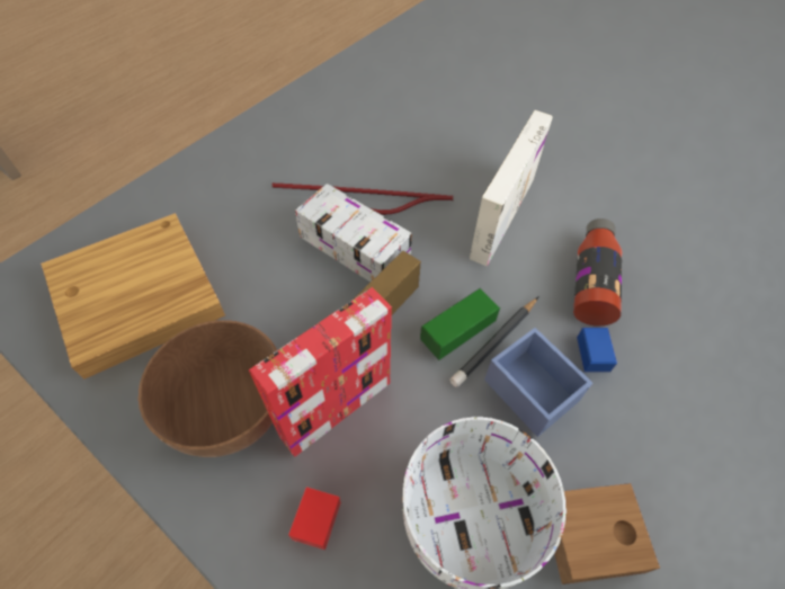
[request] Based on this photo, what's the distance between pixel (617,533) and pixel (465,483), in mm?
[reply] 120 millimeters
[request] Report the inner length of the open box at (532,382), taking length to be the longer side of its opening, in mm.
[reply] 62 millimeters
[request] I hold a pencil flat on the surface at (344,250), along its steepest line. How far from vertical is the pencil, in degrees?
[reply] 0°
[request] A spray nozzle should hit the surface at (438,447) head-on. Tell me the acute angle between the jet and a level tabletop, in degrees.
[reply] 4°
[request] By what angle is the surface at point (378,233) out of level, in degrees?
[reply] 0°
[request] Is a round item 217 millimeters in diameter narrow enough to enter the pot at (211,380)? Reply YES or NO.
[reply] NO
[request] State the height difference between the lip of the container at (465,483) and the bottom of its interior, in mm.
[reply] 68 millimeters
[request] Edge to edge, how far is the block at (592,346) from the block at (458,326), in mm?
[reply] 80 millimeters
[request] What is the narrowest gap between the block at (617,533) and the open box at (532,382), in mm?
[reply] 53 millimeters
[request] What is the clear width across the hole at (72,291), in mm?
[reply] 13 millimeters
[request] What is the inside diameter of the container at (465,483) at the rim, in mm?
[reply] 109 millimeters
